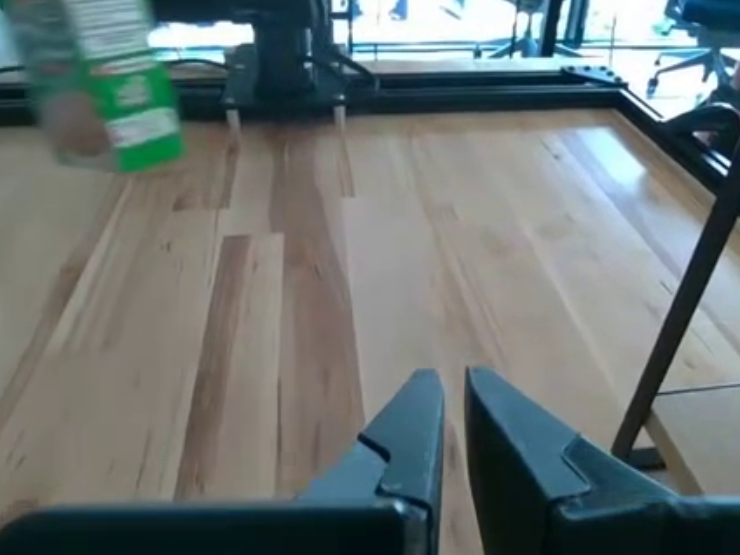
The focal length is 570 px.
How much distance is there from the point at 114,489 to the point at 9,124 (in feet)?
1.56

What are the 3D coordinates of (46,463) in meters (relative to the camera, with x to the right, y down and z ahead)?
(-0.151, 0.087, 0.271)

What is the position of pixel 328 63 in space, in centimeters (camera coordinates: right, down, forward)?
(-4.2, -22.4, 60.4)

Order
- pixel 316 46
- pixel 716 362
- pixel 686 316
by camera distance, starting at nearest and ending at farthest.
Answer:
pixel 686 316 → pixel 716 362 → pixel 316 46

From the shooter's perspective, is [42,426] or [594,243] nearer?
[42,426]

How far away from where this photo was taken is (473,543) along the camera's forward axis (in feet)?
0.77

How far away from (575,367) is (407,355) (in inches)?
3.77

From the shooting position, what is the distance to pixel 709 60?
10.127 ft

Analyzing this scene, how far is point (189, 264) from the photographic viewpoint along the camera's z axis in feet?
1.30

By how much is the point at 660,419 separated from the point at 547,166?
33.0cm

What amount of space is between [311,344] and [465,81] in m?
0.44

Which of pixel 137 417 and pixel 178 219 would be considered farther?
pixel 178 219

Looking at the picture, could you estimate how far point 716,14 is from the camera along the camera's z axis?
2782 mm

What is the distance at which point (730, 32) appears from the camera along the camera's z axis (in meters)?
2.81

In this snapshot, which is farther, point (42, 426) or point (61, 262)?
point (61, 262)

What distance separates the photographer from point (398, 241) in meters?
0.42

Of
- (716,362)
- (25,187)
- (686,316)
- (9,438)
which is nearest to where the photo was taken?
(686,316)

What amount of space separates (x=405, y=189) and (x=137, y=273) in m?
0.22

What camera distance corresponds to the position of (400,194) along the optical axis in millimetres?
472

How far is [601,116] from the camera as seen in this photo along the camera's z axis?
23.97 inches

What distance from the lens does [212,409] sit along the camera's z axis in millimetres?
296

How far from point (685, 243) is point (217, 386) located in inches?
13.59

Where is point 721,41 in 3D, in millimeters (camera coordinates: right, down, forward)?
(1843, -1241, 2868)
